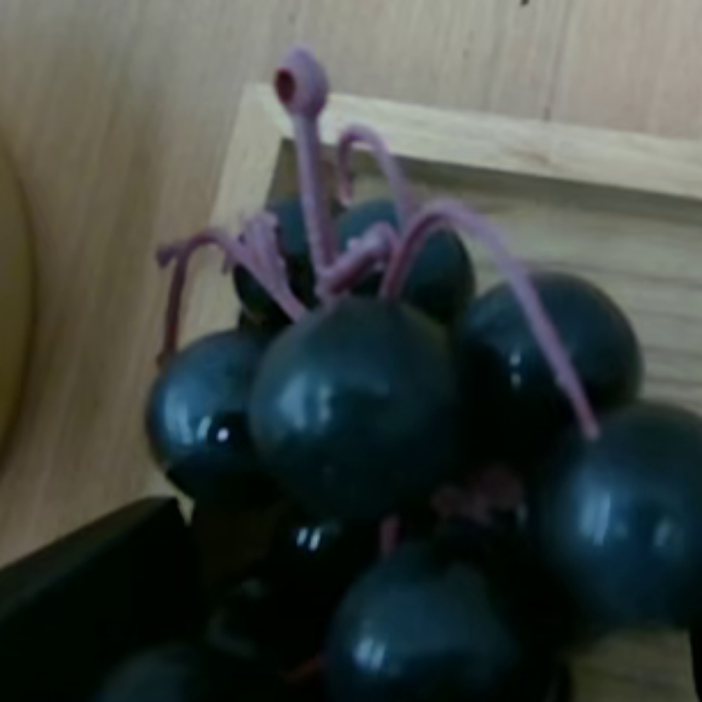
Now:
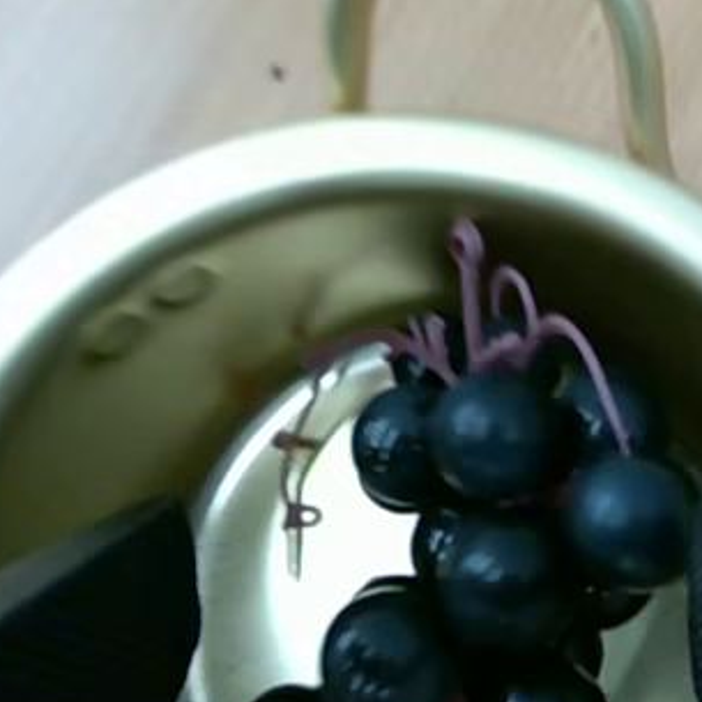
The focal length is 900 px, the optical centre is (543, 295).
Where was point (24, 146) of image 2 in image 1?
out of view
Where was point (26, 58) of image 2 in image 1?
out of view
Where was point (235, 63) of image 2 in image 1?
out of view
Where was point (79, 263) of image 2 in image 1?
out of view
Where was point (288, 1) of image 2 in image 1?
out of view
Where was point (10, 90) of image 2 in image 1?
out of view
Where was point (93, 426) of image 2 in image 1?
out of view
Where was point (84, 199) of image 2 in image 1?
out of view
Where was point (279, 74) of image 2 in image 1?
out of view
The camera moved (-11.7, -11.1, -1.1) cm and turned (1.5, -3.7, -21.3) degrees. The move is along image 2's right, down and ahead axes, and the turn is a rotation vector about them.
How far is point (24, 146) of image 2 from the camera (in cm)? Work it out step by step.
Match in image 1: out of view, so can't triangulate
Depth ≈ 22.8 cm
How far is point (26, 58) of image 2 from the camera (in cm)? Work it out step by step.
Match in image 1: out of view, so can't triangulate
Depth ≈ 23.4 cm
